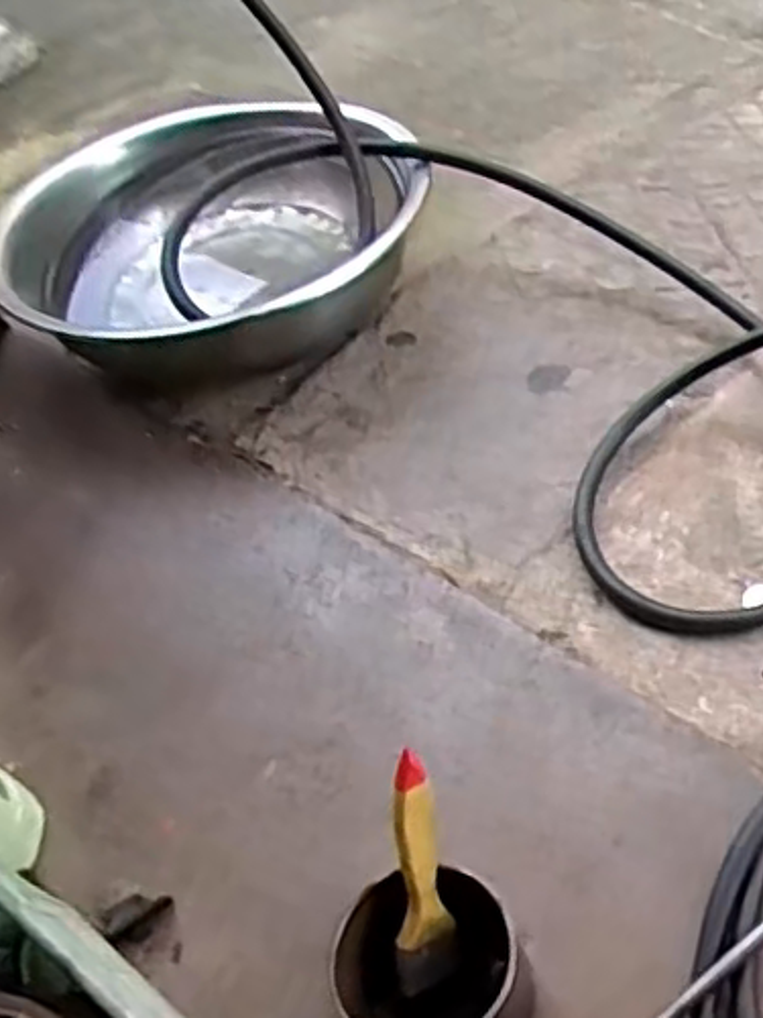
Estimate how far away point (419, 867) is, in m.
0.540
